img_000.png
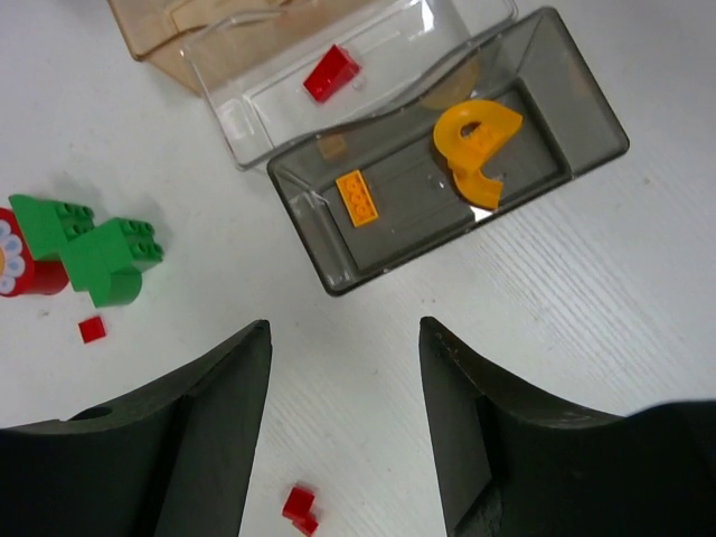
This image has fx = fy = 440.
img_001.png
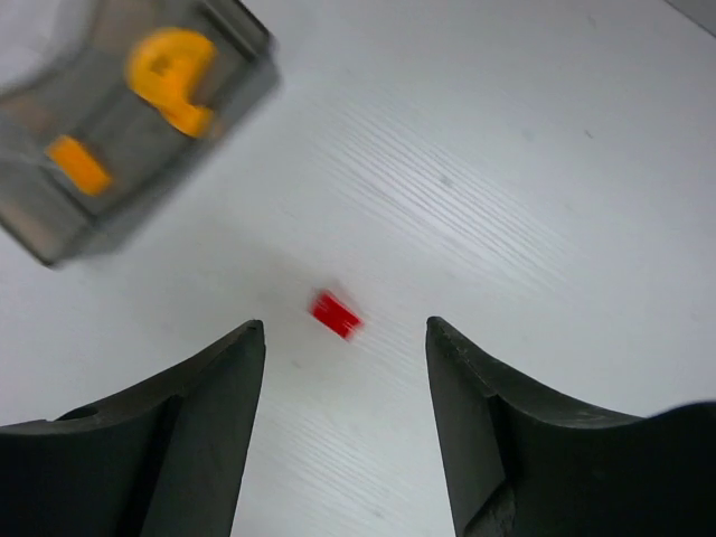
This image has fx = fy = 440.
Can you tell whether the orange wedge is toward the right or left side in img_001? left
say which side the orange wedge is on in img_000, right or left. right
